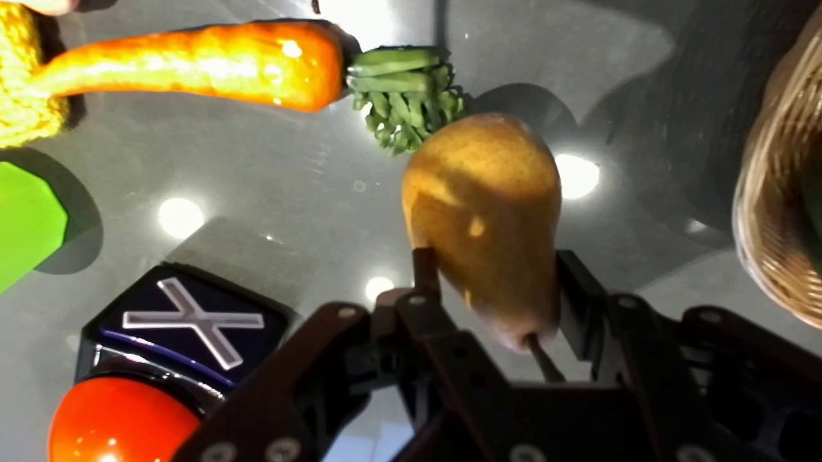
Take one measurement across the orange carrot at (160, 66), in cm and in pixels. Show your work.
Real span ~ 12.9 cm
Edges: (43, 66), (343, 66)
Span in the image = 343 - 43 = 300 px
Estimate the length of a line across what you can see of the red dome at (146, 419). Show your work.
Real span ~ 7.4 cm
Edges: (52, 419), (198, 419)
Span in the image = 198 - 52 = 146 px
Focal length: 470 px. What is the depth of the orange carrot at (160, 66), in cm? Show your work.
Distance = focal length * real span / span in the image = 470 * 12.9 / 300 = 20.2 cm
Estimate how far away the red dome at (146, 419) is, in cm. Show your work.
Distance = focal length * real span / span in the image = 470 * 7.4 / 146 = 23.8 cm
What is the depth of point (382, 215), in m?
0.284
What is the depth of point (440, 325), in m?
0.114
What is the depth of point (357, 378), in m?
0.114
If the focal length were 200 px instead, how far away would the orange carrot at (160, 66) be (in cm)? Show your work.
Distance = focal length * real span / span in the image = 200 * 12.9 / 300 = 8.6 cm
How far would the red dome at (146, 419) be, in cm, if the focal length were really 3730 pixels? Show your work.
Distance = focal length * real span / span in the image = 3730 * 7.4 / 146 = 189.1 cm
